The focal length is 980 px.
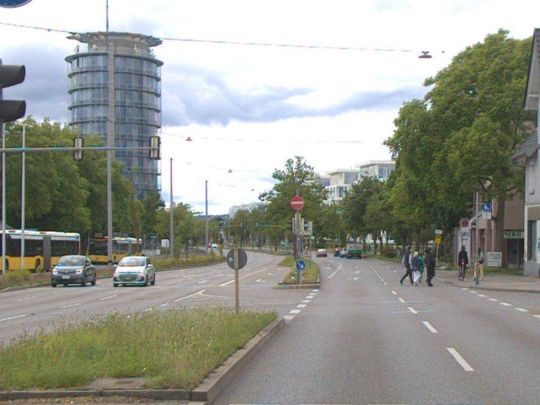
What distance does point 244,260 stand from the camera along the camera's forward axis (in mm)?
19827

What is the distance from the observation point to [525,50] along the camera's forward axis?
198 feet

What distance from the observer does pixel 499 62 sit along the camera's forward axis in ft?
197

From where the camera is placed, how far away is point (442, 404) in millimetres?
9824

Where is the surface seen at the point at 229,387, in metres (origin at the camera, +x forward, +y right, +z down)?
(10.97, -0.46, 1.97)

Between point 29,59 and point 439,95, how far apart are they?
2165 inches

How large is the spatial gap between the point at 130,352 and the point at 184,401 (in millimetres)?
2256

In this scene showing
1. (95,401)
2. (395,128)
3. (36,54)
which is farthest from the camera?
(395,128)

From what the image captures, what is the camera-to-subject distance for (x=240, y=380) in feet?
38.2

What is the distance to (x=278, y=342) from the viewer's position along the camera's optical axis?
53.6 ft

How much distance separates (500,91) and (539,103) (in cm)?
914

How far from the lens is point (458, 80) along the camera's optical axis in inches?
2419

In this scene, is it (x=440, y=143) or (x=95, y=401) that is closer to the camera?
(x=95, y=401)

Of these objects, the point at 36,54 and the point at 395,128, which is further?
the point at 395,128

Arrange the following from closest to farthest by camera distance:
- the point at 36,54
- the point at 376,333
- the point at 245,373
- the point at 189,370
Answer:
the point at 36,54, the point at 189,370, the point at 245,373, the point at 376,333

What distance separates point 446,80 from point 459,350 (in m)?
49.5

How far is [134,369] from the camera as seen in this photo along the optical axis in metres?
10.9

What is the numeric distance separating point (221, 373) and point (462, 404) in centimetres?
283

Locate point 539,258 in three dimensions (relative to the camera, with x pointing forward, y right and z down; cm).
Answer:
(4970, 1400, 272)

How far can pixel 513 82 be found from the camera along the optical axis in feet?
194

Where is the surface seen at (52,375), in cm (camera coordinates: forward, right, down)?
(1032, -222, 170)

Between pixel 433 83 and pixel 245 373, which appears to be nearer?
pixel 245 373

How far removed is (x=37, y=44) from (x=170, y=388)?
3.58 m
